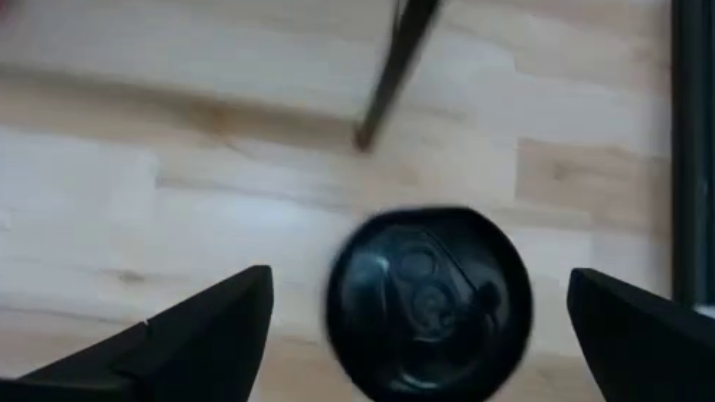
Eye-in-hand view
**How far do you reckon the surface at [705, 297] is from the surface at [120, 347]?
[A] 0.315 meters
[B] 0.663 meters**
A

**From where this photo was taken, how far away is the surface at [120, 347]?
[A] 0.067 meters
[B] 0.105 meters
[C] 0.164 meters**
A

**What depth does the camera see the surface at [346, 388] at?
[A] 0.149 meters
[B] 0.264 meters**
B

